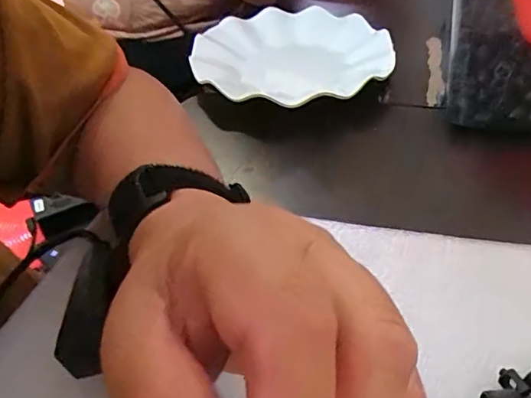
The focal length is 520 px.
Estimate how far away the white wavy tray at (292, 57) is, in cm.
49.2
